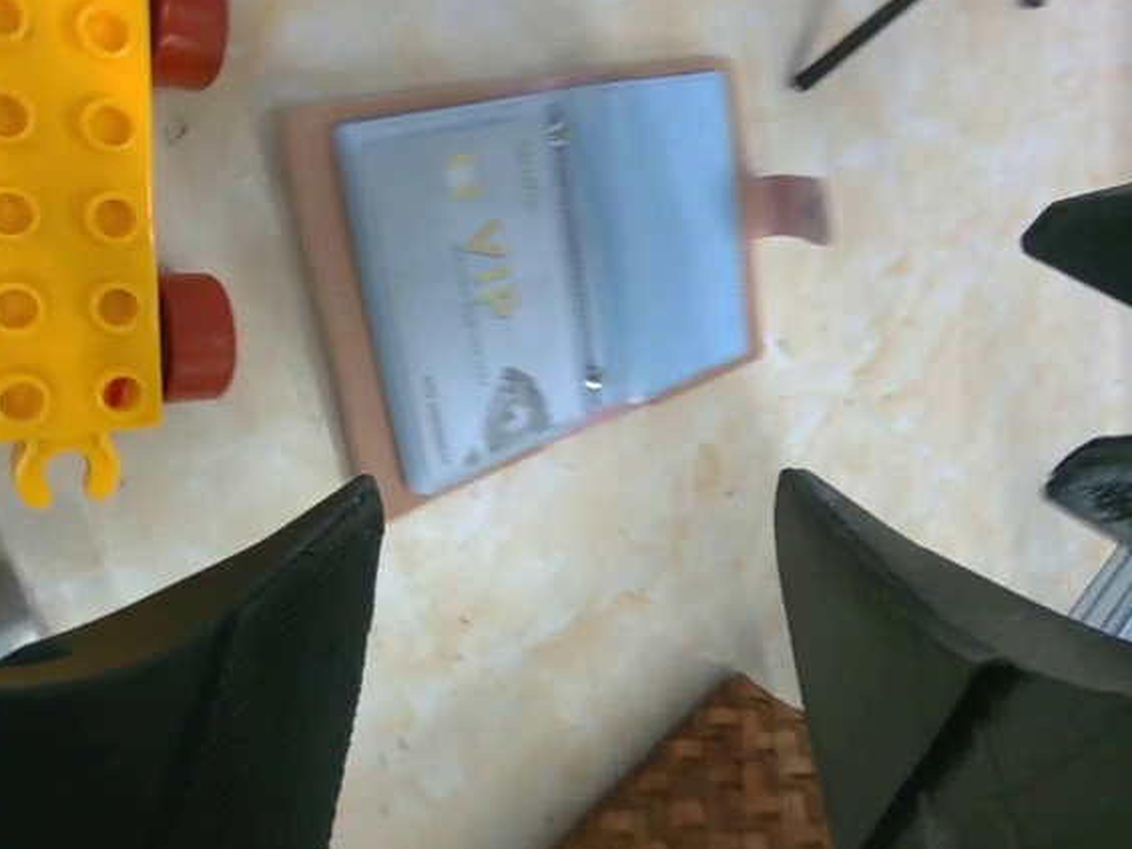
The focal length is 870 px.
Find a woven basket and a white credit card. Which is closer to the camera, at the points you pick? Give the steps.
Woven basket: at (721, 799), depth ≈ 29.1 cm
White credit card: at (454, 189), depth ≈ 22.1 cm
Depths: 22.1 < 29.1
Answer: white credit card
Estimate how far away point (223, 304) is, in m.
0.178
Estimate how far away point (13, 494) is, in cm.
17.7
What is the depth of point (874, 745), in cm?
10.0
